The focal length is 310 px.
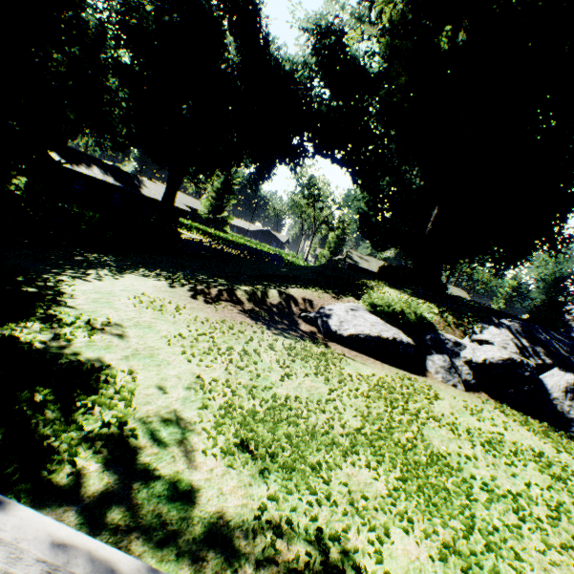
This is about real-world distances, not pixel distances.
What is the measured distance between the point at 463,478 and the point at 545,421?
314 inches

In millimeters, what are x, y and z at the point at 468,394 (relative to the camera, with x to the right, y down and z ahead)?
(6220, 3720, 10370)

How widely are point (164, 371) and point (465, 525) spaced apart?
16.1 ft

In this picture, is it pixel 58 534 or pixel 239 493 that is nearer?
pixel 58 534

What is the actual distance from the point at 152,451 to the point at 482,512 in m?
4.72

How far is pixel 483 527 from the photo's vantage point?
395 cm

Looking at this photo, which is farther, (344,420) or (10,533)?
(344,420)

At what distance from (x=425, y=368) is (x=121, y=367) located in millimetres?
10227

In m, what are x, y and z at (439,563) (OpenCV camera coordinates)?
(1.65, 2.98, 3.23)

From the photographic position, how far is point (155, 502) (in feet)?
9.19

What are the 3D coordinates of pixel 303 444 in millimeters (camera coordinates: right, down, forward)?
(237, 2311, 4426)

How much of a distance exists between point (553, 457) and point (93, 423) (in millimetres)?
9988

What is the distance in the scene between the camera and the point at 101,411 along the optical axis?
3.61 metres

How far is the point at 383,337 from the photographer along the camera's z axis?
1094cm

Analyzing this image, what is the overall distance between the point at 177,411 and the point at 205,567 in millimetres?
2072

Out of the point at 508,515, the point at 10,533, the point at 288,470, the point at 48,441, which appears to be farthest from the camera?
the point at 508,515

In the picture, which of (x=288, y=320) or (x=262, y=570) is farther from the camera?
(x=288, y=320)

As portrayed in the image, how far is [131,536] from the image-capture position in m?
2.46

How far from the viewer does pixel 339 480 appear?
13.1 ft

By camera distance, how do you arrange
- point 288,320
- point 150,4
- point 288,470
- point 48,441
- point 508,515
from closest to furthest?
point 48,441, point 288,470, point 508,515, point 288,320, point 150,4

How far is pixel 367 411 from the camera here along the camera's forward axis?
6.38 m

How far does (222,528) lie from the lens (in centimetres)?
279

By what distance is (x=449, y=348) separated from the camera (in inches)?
460
